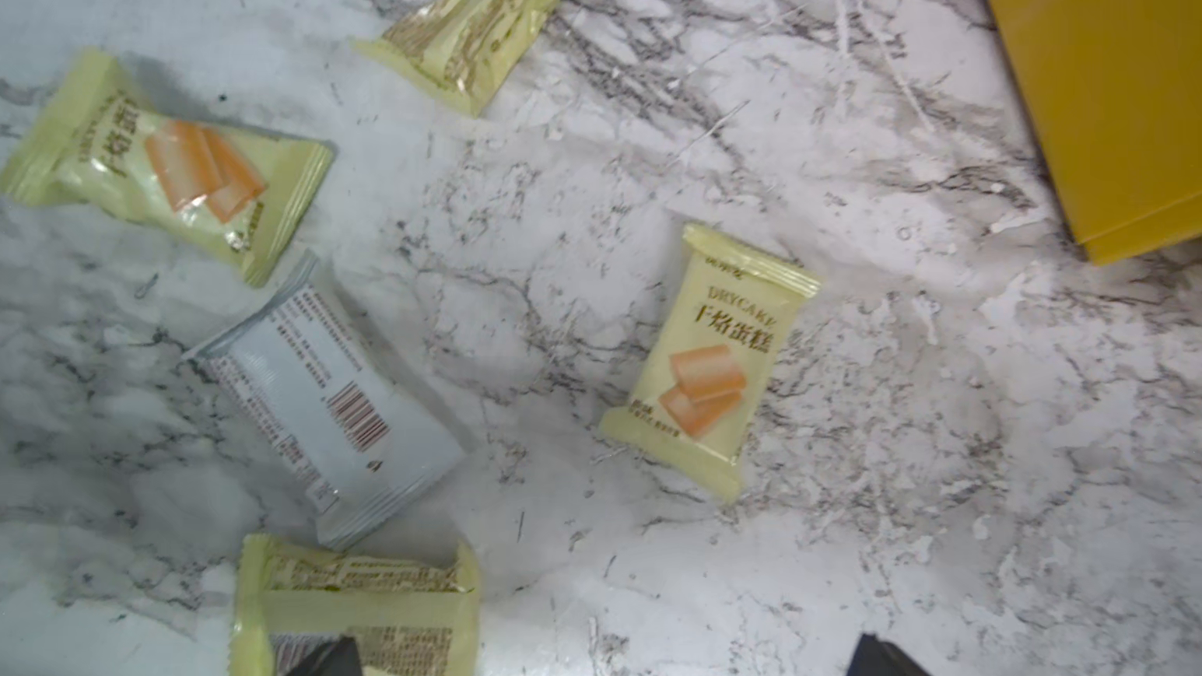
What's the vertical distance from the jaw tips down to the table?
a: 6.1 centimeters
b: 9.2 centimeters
b
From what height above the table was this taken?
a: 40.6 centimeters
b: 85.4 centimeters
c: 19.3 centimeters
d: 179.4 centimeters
c
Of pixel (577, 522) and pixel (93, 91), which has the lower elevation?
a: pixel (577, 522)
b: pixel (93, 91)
a
